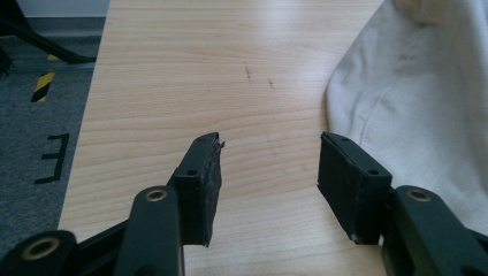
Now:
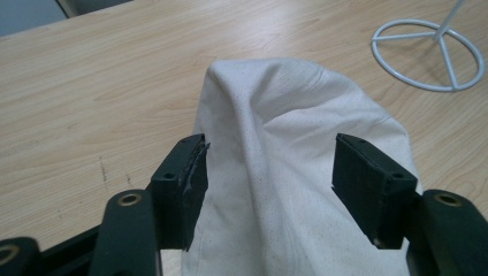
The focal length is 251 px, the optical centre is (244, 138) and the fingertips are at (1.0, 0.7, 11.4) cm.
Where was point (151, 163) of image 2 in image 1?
[291, 78]
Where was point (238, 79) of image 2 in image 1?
out of view
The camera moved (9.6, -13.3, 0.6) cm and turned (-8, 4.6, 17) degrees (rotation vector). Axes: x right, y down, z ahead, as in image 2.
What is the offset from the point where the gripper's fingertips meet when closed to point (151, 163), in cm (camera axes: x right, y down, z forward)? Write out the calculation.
In image 1: (291, 78)
Lens distortion: small
Without the rotation = (291, 78) rotated by (8, -4.6, -17) degrees = (247, 32)
Shift in y = 32 − 163 = -131 px
Pixels from centre = 32 − 138 = -106 px
Depth = (focal length × move down − pixels from centre × move ahead) ÷ shift = (251 × (-13.3) − (-106) × 0.6) ÷ (-131) = (-3338.3 − (-63.6)) ÷ (-131) = -3274.7 ÷ (-131) = 25.0 cm
Right of the camera = (x − centre x) × depth ÷ focal length = (151 − 244) × 25.0 ÷ 251 = -9.3 cm
Down from the camera = (y − centre y) × depth ÷ focal length = (163 − 138) × 25.0 ÷ 251 = 2.5 cm
From the fingertips = (right, down, depth) − fingertips = (-9.3, 2.5, 25.0) − (1.0, 0.7, 11.4) = (-10.3, 1.8, 13.6) cm
Is that point where the fingertips would close? no
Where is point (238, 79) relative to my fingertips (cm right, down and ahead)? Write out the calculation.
In image 1: out of view, so can't triangulate
Depth ≈ 15.8 cm
Right of the camera = (x − centre x) × depth ÷ focal length = (238 − 244) × 15.8 ÷ 251 = -0.4 cm
Down from the camera = (y − centre y) × depth ÷ focal length = (79 − 138) × 15.8 ÷ 251 = -3.7 cm
From the fingertips = (right, down, depth) − fingertips = (-0.4, -3.7, 15.8) − (1.0, 0.7, 11.4) = (-1.4, -4.4, 4.4) cm
Is that point where the fingertips would close? no
